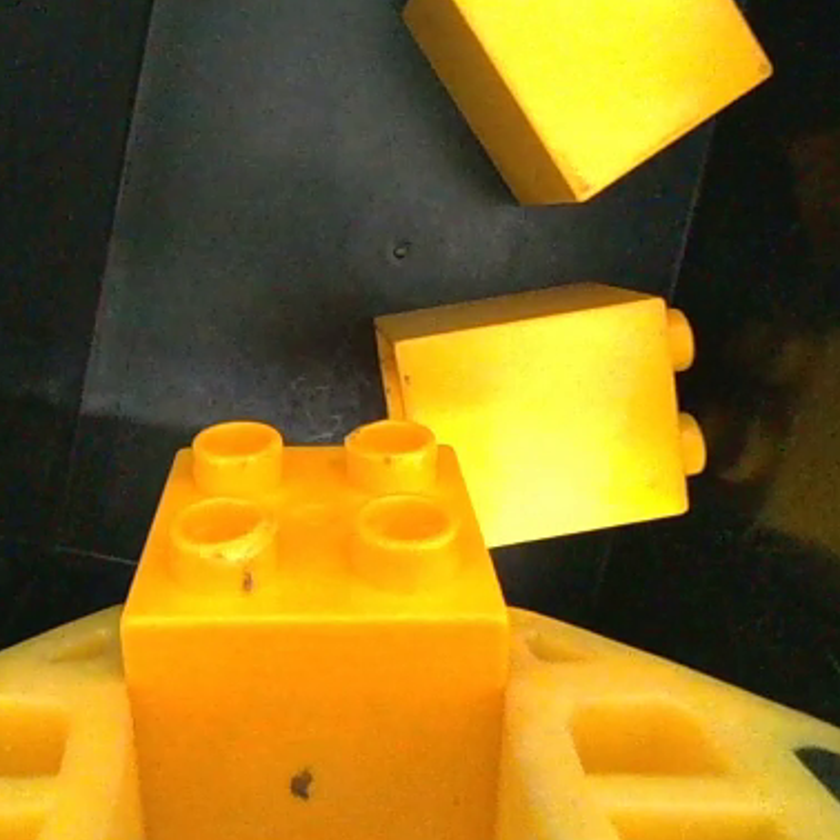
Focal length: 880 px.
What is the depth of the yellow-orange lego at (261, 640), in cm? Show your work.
Real size ~ 3.0 cm
Edge pixels: (123, 640), (507, 640)
Size in the image = 507 - 123 = 384 px
Distance from the camera = focal length * real size / size in the image = 880 * 3.0 / 384 = 6.9 cm
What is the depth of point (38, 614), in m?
0.14
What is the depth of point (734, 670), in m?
0.12
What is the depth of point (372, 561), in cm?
7.2
